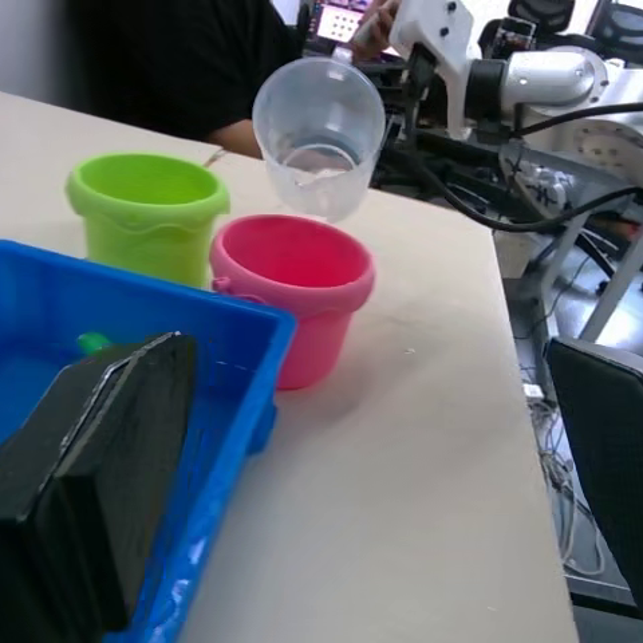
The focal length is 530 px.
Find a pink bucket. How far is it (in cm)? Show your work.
Location: (295, 264)
Edges: (254, 215), (341, 346)
Size in pixels = sqrt((341 - 254)^2 + (346 - 215)^2) = 157 px
Physical size ≈ 11.2 cm
Depth = focal length * physical size / size in pixels = 530 * 11.2 / 157 = 37.8 cm
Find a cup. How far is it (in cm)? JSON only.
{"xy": [319, 114], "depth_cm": 38.2}
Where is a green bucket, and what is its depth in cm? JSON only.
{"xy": [149, 208], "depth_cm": 34.4}
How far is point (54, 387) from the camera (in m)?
0.068
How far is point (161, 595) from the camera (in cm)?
16.9
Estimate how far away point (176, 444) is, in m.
0.087
